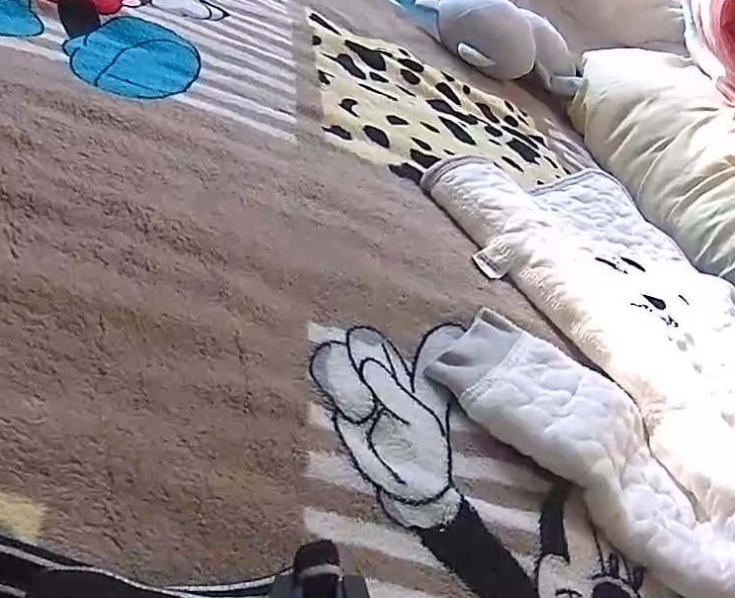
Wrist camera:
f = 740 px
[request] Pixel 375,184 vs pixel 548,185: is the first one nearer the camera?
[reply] yes
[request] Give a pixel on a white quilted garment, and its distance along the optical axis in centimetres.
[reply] 612,398, 35 centimeters
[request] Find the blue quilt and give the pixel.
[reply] This photo doesn't show any blue quilt.
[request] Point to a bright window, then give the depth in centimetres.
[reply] I can't spot any bright window.
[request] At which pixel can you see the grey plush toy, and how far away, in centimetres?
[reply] 494,32, 76 centimeters
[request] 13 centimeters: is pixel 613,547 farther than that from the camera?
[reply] yes
